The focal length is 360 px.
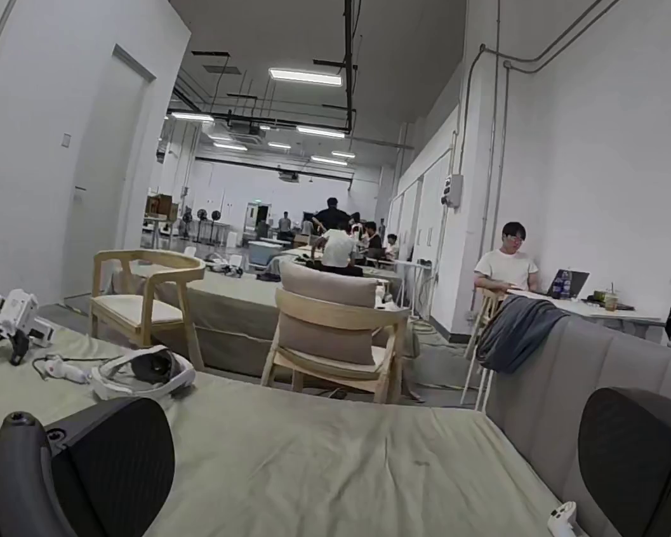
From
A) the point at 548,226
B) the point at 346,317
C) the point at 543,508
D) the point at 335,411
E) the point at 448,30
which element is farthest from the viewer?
the point at 448,30

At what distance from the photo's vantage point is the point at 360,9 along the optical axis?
18.030ft

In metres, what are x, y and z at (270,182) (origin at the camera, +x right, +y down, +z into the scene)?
(-1.464, -1.863, 7.735)

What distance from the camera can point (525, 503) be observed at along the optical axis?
574 millimetres

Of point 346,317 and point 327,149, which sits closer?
point 346,317

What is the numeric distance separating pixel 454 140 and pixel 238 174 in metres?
5.130

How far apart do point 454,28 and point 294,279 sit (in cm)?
659.2

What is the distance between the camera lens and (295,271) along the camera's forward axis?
1.409m

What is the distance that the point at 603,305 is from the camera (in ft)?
5.982

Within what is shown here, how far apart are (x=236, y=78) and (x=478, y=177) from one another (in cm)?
801.5

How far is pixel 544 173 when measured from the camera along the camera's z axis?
311.4 centimetres

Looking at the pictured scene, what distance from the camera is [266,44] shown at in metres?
7.320

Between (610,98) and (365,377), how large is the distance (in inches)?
104.56

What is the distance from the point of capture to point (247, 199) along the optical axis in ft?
25.536

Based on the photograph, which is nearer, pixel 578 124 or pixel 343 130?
pixel 578 124

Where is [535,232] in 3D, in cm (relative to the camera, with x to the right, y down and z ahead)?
(198.5, -32.3, 321.4)

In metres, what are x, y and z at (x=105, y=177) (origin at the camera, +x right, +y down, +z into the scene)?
(-2.209, -0.779, 2.930)

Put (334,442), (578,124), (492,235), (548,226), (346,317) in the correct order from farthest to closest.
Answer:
(492,235)
(548,226)
(578,124)
(346,317)
(334,442)

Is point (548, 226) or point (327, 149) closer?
point (548, 226)

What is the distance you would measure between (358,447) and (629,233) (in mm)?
2213

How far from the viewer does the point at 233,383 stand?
105.8 centimetres

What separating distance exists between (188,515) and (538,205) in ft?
12.084

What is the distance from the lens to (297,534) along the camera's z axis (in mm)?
493
